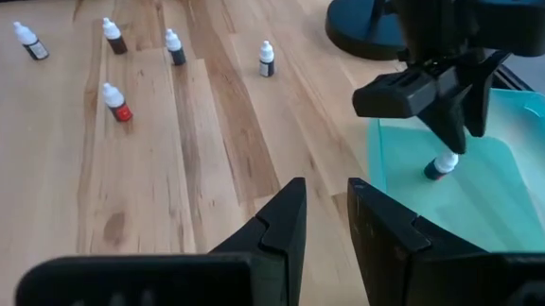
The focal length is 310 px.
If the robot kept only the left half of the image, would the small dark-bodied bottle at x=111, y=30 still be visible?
Yes.
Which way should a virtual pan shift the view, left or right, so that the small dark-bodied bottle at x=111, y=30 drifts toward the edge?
Right.
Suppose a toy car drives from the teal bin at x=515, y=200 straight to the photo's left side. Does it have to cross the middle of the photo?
Yes.
